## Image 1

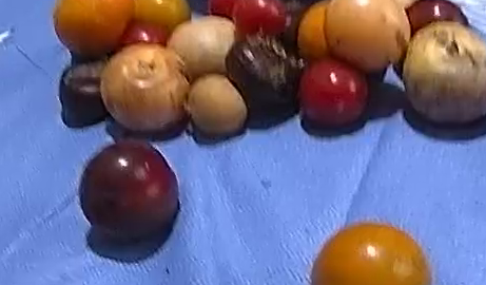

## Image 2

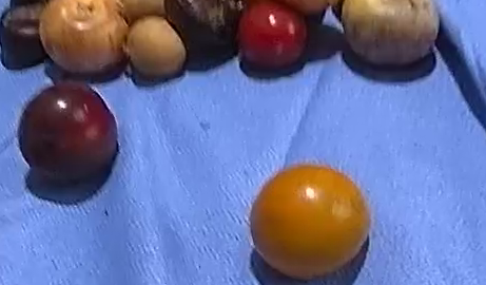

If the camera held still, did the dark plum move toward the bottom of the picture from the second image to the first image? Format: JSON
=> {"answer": "yes"}
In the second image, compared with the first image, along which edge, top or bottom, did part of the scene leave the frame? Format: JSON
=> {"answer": "top"}
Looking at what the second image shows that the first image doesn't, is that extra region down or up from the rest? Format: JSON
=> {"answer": "down"}
